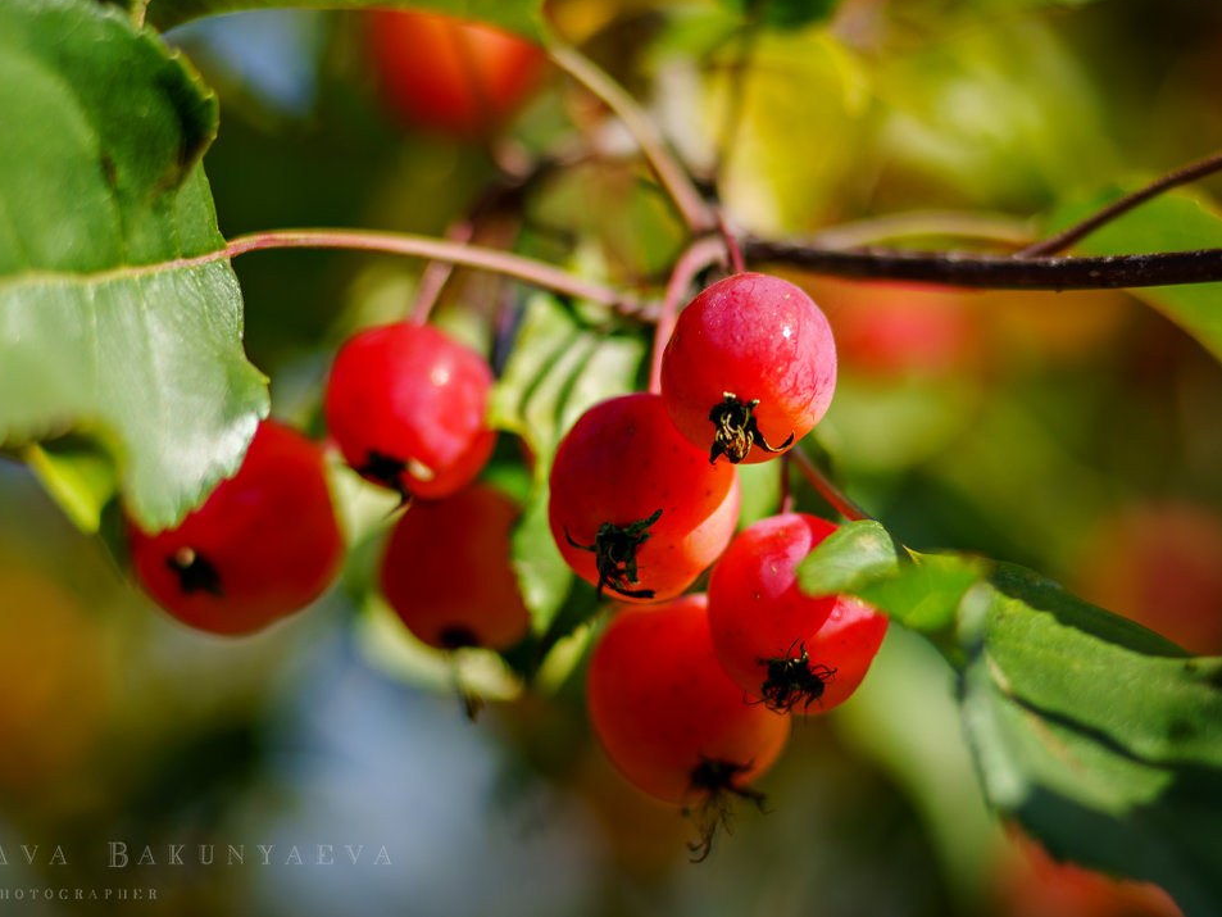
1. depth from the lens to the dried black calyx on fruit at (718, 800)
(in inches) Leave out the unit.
4.0
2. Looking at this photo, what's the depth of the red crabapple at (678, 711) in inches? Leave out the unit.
3.8
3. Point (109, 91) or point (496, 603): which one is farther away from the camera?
point (496, 603)
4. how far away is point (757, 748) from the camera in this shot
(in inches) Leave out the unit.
3.8
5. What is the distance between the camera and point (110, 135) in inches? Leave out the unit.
3.4
